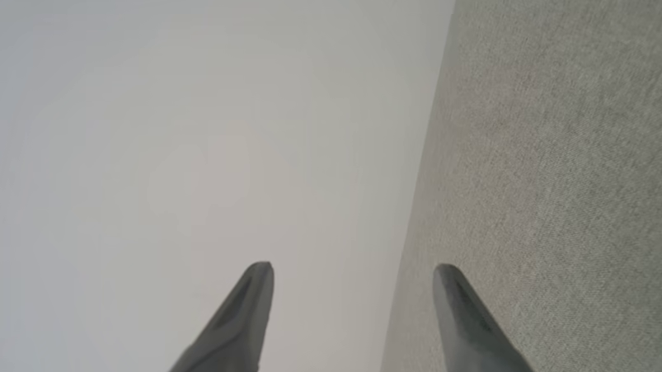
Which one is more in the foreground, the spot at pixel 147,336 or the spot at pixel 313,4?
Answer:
the spot at pixel 313,4
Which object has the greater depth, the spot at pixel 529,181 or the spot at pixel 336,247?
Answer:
the spot at pixel 336,247
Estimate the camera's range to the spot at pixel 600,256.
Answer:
0.150 meters
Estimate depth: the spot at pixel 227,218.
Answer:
0.638 meters
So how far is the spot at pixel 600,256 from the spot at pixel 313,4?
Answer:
0.449 meters
